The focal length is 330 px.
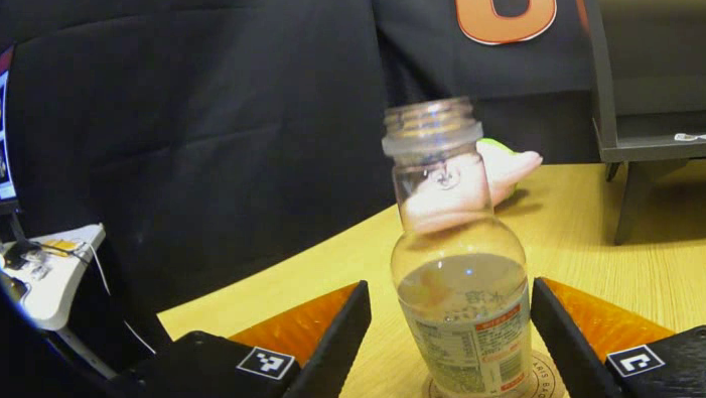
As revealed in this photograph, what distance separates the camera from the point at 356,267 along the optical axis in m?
0.429

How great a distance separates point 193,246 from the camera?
764 millimetres

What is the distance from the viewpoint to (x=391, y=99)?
2.880 ft

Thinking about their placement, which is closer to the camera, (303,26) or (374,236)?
(374,236)

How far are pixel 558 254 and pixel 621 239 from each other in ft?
0.267

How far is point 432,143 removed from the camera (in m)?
0.103

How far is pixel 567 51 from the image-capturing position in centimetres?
50.8

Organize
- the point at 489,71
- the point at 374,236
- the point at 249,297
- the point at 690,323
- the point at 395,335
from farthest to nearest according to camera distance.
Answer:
the point at 489,71
the point at 374,236
the point at 249,297
the point at 395,335
the point at 690,323

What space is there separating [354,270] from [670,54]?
24.22 inches

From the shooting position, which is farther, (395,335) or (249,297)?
(249,297)

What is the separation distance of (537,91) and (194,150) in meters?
0.825

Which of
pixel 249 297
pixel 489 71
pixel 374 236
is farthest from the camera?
pixel 489 71

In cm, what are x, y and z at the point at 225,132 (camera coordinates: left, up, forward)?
(32.5, 16.4, 73.9)

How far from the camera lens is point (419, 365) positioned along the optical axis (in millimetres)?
232

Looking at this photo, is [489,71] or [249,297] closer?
[249,297]

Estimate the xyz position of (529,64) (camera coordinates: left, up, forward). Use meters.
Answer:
(-0.383, 0.340, 0.581)

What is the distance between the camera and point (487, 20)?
60.8 centimetres

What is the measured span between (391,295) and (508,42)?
0.662 meters

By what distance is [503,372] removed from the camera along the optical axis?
0.122 metres

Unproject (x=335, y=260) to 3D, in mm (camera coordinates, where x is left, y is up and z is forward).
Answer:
(29, -101, 463)

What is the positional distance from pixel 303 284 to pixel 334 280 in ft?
0.138

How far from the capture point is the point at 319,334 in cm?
11.3

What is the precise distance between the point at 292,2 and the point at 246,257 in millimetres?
761
